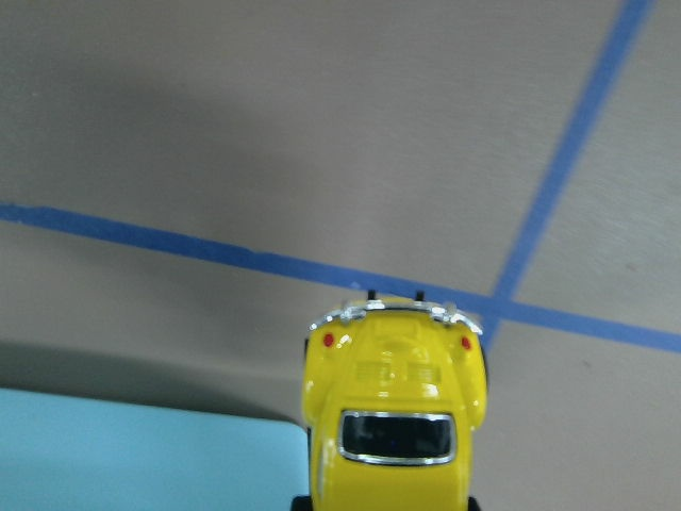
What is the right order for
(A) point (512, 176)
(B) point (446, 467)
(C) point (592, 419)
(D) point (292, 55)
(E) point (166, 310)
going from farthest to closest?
1. (C) point (592, 419)
2. (E) point (166, 310)
3. (A) point (512, 176)
4. (D) point (292, 55)
5. (B) point (446, 467)

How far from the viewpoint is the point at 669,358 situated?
248 mm

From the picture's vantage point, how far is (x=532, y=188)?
208 millimetres

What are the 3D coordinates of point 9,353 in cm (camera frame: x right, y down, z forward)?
(-16.0, 4.8, 23.5)

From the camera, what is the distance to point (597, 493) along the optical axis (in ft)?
0.945

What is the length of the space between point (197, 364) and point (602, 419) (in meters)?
0.215

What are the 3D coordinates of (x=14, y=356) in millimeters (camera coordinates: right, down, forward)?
(-158, 49, 236)

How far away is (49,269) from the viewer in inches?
8.54

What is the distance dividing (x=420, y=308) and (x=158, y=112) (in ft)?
0.422

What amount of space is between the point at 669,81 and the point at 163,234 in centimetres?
21.5

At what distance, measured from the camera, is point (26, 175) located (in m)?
0.199

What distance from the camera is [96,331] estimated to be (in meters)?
0.231

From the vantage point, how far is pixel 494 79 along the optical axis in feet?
0.618

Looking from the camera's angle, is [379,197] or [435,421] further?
[379,197]

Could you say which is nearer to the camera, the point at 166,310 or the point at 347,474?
the point at 347,474

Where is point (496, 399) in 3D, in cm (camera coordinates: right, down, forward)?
(8.1, 7.6, 25.6)

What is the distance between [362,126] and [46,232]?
0.464 ft

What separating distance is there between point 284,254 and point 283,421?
0.318 feet

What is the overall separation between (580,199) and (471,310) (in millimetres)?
68

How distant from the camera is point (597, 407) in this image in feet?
0.853

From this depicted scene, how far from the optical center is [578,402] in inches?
10.17

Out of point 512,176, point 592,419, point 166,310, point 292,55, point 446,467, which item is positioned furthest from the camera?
point 592,419

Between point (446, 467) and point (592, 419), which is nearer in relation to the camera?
point (446, 467)
